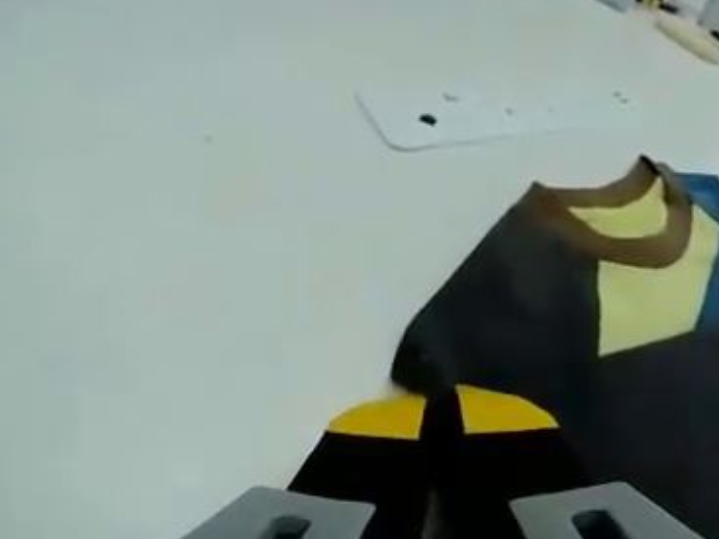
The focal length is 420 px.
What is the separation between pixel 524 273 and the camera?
0.517 feet

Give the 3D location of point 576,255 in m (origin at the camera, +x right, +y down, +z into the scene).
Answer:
(0.096, -0.004, 0.167)

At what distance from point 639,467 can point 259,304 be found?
144mm

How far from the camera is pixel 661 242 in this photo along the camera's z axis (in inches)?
7.17

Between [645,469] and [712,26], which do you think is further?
[712,26]

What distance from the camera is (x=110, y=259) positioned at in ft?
0.467

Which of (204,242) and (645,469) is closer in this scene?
(645,469)

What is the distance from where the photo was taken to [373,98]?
230 mm

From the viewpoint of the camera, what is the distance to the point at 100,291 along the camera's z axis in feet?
0.439

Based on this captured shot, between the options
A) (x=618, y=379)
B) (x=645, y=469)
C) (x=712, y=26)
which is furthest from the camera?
(x=712, y=26)

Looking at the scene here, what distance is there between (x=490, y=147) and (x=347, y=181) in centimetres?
8.9

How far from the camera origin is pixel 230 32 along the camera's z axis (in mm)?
266

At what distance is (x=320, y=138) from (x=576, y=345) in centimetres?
15.1

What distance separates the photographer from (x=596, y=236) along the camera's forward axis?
17.7 cm

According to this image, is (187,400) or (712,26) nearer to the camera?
(187,400)

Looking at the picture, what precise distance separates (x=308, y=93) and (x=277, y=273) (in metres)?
0.126

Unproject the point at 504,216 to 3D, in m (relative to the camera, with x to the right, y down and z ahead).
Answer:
(0.065, -0.023, 0.178)

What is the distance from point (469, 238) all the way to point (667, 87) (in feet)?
1.396

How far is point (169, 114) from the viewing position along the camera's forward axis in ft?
0.647

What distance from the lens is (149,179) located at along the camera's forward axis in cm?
16.9

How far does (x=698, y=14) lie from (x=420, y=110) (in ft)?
16.607

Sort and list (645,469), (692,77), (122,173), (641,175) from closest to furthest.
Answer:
(645,469), (122,173), (641,175), (692,77)

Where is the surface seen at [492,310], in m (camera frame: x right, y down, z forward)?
(0.048, 0.016, 0.146)
